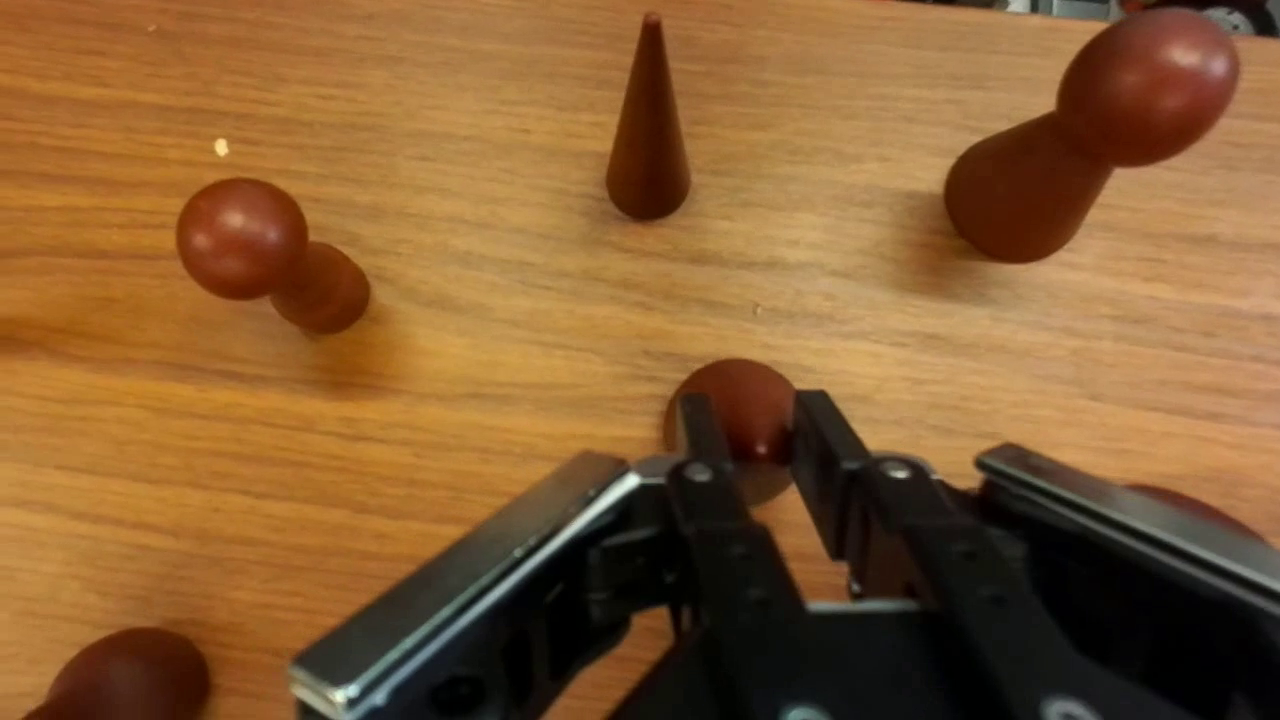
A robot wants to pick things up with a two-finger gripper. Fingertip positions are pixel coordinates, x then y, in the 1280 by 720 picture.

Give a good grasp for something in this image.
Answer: [[231, 349], [344, 184]]

